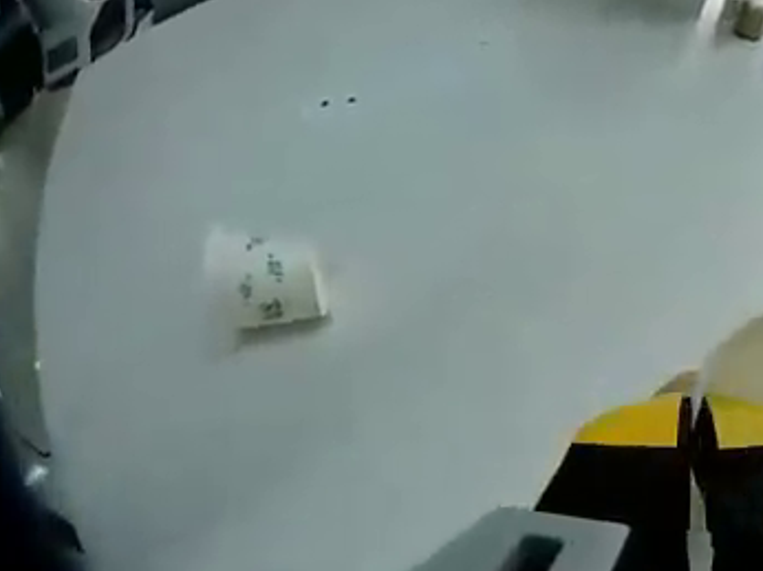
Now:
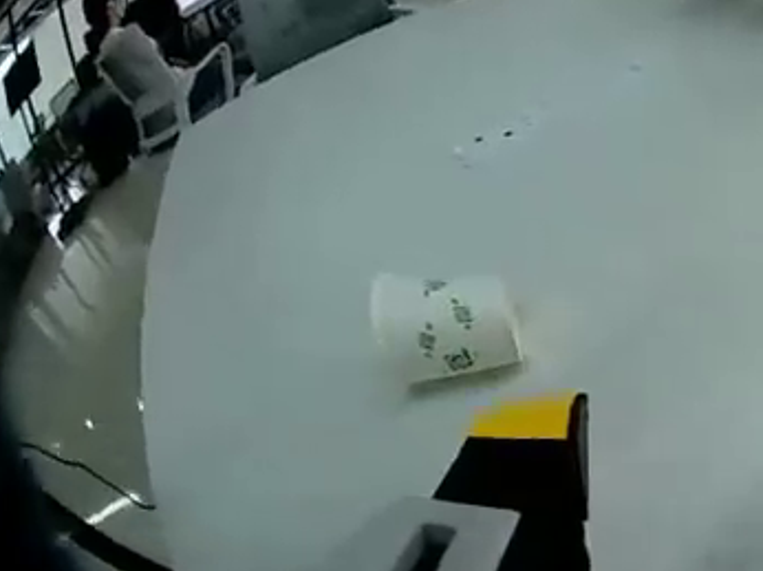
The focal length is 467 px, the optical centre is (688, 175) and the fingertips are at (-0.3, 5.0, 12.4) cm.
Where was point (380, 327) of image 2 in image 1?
[210, 277]
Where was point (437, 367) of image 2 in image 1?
[253, 315]
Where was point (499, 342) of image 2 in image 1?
[304, 296]
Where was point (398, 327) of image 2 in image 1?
[223, 277]
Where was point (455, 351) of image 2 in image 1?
[268, 301]
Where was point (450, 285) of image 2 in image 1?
[269, 241]
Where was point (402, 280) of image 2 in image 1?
[230, 234]
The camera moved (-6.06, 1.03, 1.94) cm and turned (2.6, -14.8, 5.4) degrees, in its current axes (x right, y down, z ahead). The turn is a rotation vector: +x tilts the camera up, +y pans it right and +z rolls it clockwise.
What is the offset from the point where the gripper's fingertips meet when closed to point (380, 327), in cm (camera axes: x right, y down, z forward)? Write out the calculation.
Same point in image 1: (210, 277)
Lens distortion: too large to triangulate
Depth by eye ≈ 20.6 cm
Right of the camera ≈ -17.0 cm
Down from the camera ≈ 8.4 cm
From the fingertips = (right, down, depth) - fingertips = (-17.0, 8.4, 20.6) - (-0.3, 5.0, 12.4) = (-16.7, 3.4, 8.2) cm
Between the fingers? no
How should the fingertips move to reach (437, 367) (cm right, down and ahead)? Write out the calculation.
Same point in image 1: (253, 315)
Lens distortion: too large to triangulate
Depth by eye ≈ 22.0 cm
Right of the camera ≈ -14.2 cm
Down from the camera ≈ 10.8 cm
From the fingertips = (right, down, depth) - fingertips = (-14.2, 10.8, 22.0) - (-0.3, 5.0, 12.4) = (-13.9, 5.8, 9.6) cm
Between the fingers? no
